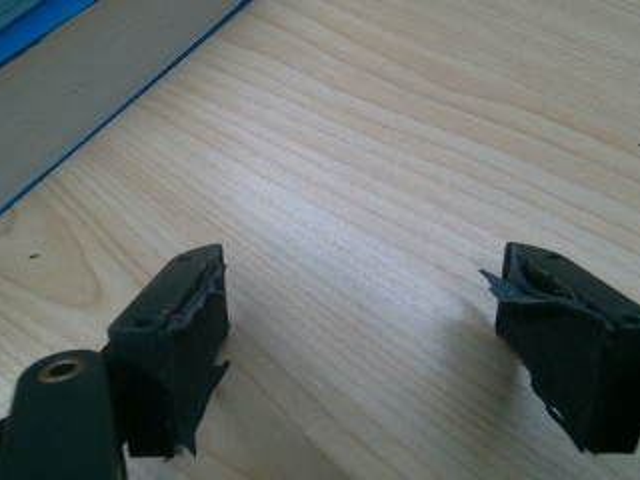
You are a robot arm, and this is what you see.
What's the range from the camera to the spot at column 451, row 329? In cm, please.
Answer:
10.8 centimetres
Could you tell me how far apart the spot at column 451, row 329 and the spot at column 611, row 39 really are? In cm, please.
Answer:
14.2 centimetres
What is the distance between the spot at column 351, row 253 and the spot at column 497, row 331, measured point to point? In cm, please.
Answer:
4.2 centimetres
When you look at this photo, can you tell me which of the two, the spot at column 635, row 57 or the spot at column 497, row 331, is positioned farther away from the camera that took it?
Answer:
The spot at column 635, row 57
Depth-wise, which is further back, the spot at column 393, row 433 or the spot at column 611, row 39?
Answer:
The spot at column 611, row 39
I want to know how far the spot at column 351, row 253 is from the camera. In cm, please.
Answer:
11.8 centimetres
How far is the spot at column 553, row 373 to the spot at column 635, row 57? In cm, please.
Answer:
15.1 centimetres
